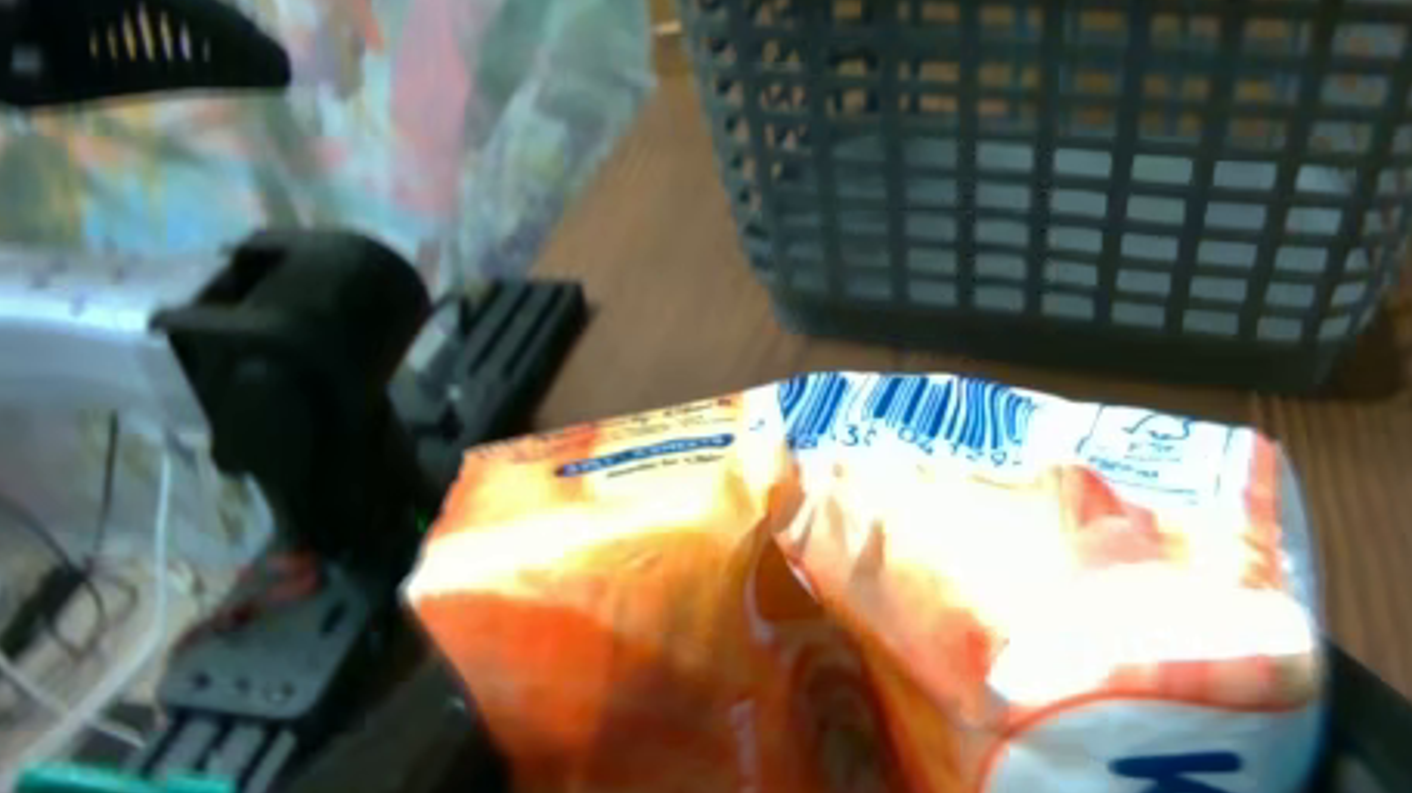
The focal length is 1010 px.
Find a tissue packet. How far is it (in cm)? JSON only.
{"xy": [843, 611], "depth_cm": 7.0}
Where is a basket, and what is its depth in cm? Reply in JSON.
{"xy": [1103, 4], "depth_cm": 40.9}
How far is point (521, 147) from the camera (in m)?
1.028
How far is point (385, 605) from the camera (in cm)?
43.3
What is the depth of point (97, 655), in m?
1.515
